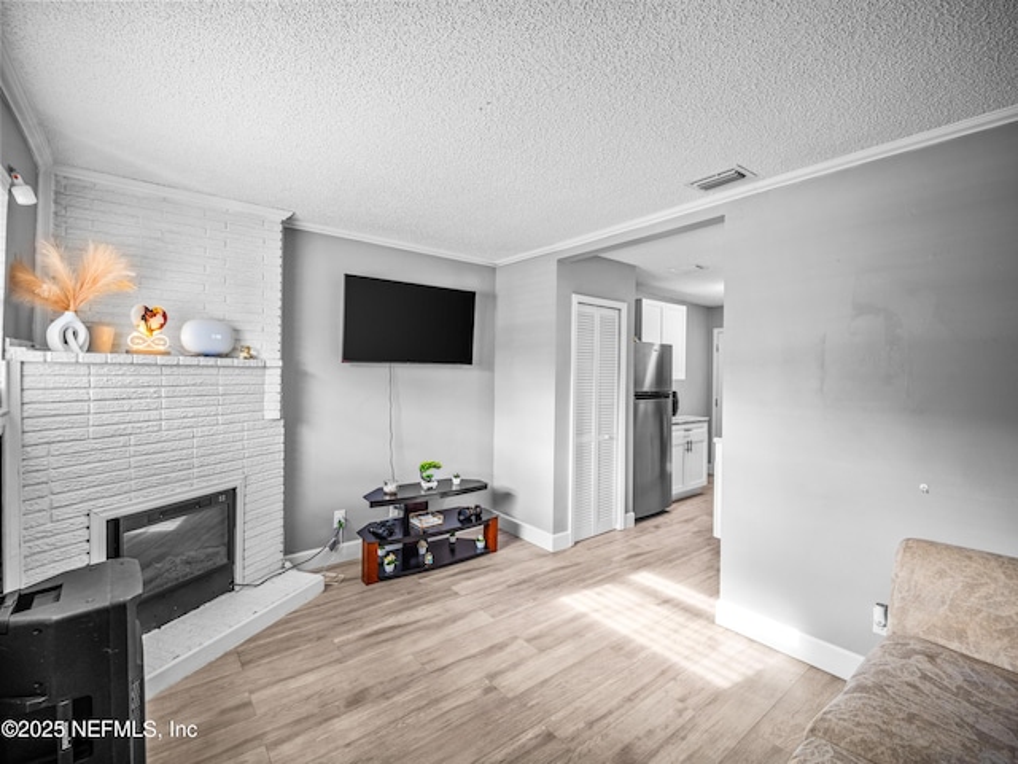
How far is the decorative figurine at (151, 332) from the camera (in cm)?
258.0
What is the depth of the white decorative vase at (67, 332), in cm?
225.8
